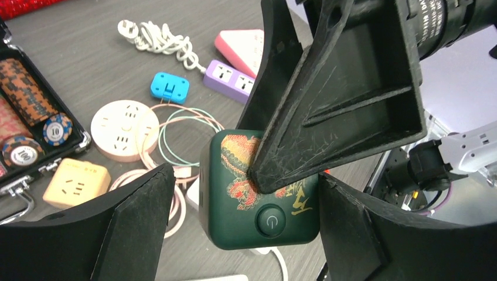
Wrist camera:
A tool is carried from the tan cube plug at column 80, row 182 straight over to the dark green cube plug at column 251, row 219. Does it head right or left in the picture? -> right
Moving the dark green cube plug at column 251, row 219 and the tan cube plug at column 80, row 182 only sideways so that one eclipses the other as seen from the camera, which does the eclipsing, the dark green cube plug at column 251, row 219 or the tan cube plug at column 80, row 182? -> the dark green cube plug
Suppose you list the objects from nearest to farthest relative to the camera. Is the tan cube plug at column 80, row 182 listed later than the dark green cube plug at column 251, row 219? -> yes
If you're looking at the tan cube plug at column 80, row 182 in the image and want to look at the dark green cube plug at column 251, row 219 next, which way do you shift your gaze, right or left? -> right
